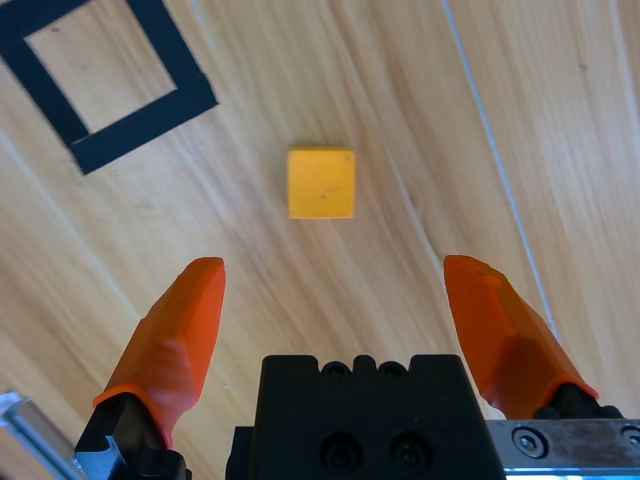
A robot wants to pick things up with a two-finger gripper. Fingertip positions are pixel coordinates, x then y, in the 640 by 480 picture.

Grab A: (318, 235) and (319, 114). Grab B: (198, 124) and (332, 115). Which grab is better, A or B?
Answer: A

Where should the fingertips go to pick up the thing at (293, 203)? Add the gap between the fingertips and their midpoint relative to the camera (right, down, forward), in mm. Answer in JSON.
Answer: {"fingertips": [[273, 177], [363, 178]], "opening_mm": 60, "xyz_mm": [-1, -46, 259]}

